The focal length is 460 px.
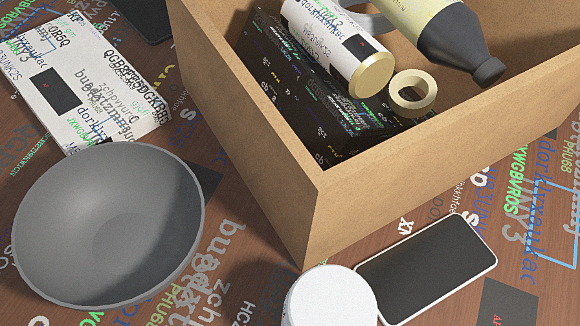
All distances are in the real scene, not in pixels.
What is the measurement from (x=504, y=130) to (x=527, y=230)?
0.404 feet

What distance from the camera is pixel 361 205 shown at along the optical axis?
417 millimetres

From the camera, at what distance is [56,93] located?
0.556m

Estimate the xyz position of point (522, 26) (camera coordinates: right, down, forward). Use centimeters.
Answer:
(29.2, -17.1, 58.2)

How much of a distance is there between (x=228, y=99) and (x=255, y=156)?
0.061 metres

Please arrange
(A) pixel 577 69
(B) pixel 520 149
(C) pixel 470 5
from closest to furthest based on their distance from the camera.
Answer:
1. (A) pixel 577 69
2. (B) pixel 520 149
3. (C) pixel 470 5

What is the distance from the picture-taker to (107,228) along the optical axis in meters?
0.493

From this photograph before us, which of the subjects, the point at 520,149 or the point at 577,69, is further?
the point at 520,149

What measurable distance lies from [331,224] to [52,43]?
44.6 centimetres

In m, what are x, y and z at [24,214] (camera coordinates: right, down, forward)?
(-0.251, 0.049, 0.438)

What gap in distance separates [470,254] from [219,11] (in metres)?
0.390

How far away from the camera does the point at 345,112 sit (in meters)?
0.440

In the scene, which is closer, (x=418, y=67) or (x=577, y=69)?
(x=577, y=69)

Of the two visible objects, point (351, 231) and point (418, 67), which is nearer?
point (351, 231)

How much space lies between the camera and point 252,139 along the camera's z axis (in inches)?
17.07

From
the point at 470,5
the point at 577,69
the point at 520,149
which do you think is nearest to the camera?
the point at 577,69

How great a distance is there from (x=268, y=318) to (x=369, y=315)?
127 millimetres

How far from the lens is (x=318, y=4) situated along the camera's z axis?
46.0 cm

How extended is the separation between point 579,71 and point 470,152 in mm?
132

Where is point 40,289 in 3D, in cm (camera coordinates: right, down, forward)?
(-21.6, 10.9, 40.1)

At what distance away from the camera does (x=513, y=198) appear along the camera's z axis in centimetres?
54.4

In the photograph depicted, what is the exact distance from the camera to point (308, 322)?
0.358 m

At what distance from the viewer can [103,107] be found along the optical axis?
1.798 ft
